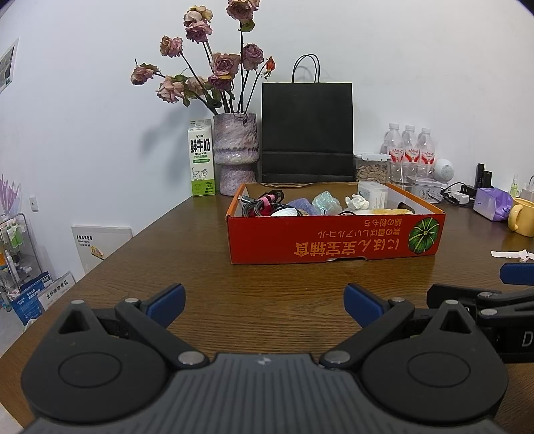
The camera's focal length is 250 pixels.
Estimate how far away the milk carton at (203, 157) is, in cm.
75.0
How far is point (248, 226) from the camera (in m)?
0.32
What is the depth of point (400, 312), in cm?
8.1
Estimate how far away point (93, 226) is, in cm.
96.7
